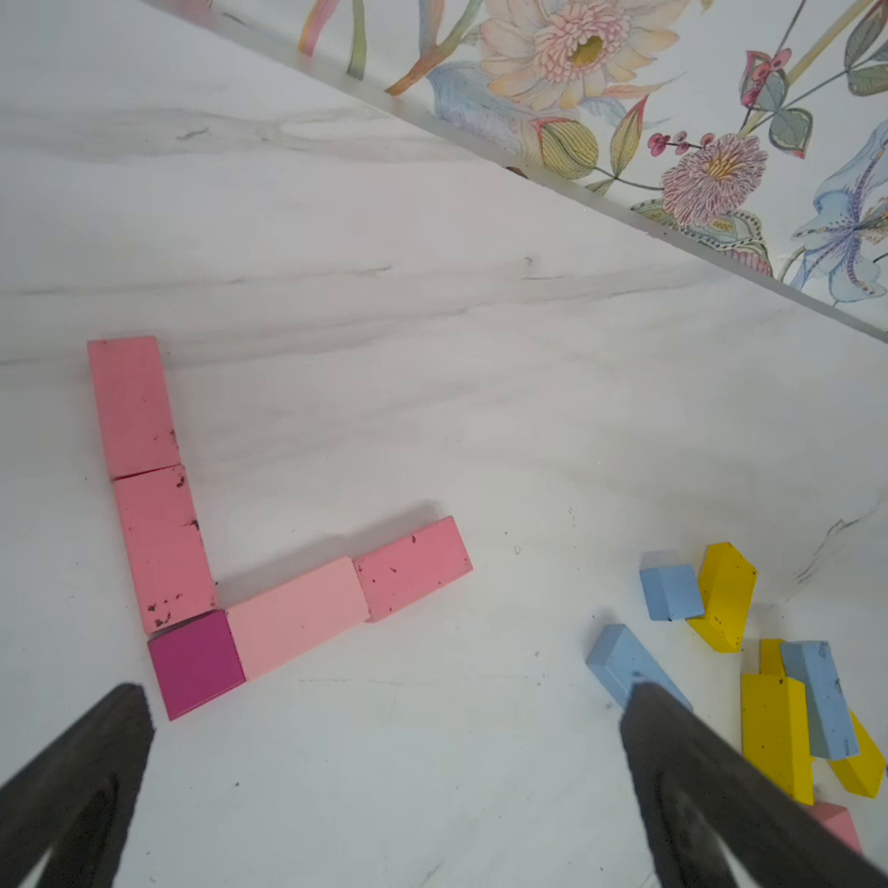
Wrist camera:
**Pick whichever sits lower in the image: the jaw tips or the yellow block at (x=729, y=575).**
The jaw tips are lower in the image.

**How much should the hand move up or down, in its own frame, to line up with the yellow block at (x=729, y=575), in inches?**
You'd move 5.3 inches down.

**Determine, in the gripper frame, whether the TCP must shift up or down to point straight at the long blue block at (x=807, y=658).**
Go down.

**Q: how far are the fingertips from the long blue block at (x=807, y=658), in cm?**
roughly 34.2 centimeters

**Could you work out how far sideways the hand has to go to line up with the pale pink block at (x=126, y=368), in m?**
Best guess: 0.116 meters to the left.

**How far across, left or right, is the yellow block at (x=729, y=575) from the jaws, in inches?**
Roughly 8.7 inches to the right.

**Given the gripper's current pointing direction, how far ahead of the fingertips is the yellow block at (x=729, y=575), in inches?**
About 7.4 inches along the axis.

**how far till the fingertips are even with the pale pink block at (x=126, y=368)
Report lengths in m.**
About 0.147 meters, forward only.

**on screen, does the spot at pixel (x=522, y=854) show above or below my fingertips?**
In the camera image, the spot at pixel (x=522, y=854) is below the fingertips.

